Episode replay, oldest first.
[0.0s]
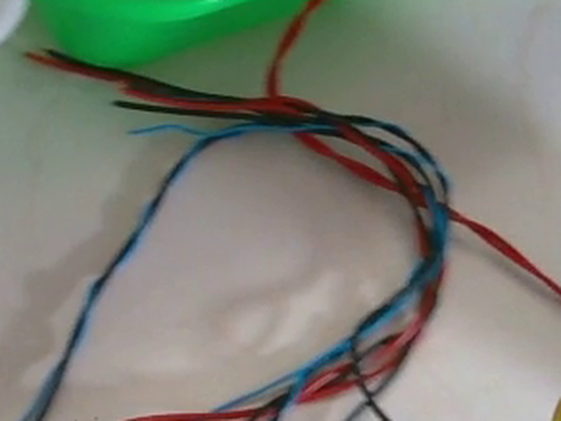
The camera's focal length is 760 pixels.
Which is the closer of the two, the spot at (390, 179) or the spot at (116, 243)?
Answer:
spot at (116, 243)
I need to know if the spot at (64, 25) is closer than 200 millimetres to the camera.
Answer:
no
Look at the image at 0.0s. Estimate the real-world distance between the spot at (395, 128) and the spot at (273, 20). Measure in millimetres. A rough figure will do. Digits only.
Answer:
89
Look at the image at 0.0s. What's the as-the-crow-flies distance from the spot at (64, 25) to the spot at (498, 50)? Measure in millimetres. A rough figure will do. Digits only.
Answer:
259
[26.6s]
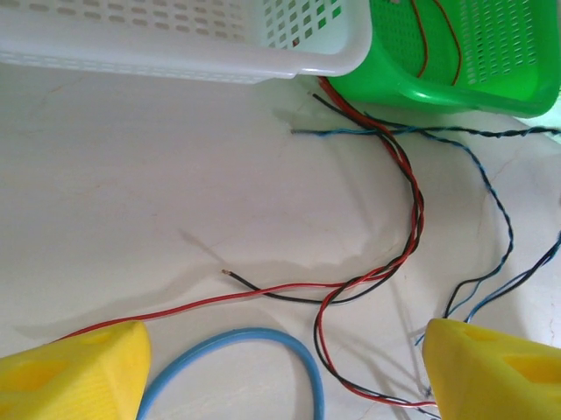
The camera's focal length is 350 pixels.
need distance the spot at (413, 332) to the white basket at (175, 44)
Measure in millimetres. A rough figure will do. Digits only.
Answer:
334
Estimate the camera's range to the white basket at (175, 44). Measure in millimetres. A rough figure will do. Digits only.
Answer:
167
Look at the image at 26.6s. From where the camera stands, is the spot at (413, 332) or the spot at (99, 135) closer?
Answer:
spot at (99, 135)
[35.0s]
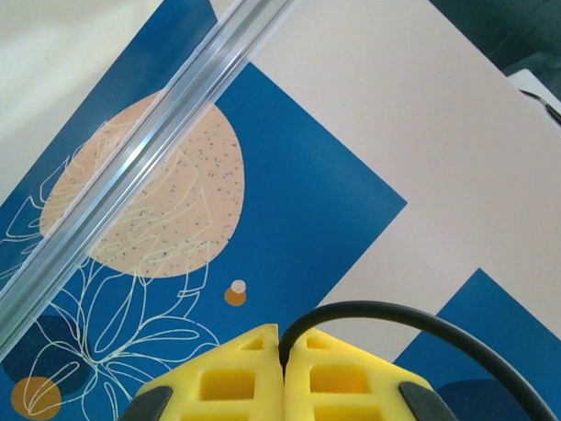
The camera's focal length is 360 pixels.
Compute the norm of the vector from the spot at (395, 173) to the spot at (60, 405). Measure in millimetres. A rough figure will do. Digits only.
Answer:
502
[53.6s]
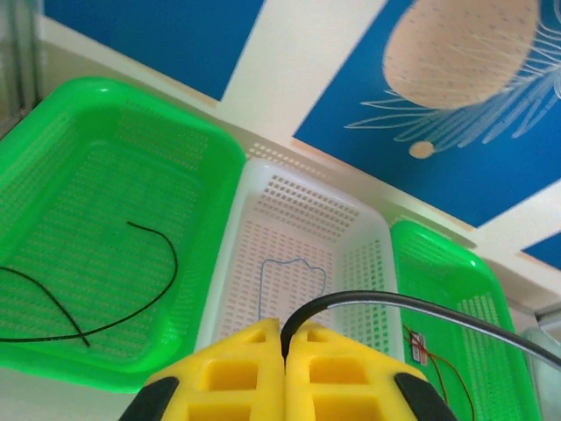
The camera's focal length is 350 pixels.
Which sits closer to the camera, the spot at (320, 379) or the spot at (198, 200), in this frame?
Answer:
spot at (320, 379)
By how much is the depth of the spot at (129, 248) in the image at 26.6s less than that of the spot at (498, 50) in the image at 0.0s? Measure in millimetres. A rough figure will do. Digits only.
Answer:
212
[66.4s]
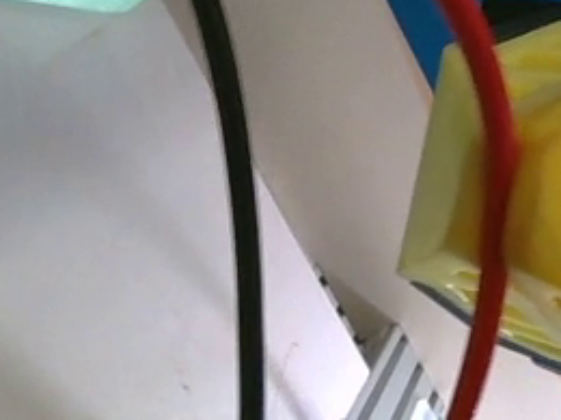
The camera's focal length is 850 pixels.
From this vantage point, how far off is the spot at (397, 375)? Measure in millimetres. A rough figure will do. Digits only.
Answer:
713
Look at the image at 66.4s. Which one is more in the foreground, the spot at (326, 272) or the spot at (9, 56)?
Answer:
spot at (9, 56)
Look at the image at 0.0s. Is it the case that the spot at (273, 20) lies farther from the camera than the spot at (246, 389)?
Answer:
yes
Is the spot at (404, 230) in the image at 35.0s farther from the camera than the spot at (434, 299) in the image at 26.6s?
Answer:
yes
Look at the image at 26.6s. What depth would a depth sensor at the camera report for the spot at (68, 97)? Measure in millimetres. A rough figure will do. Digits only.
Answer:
237
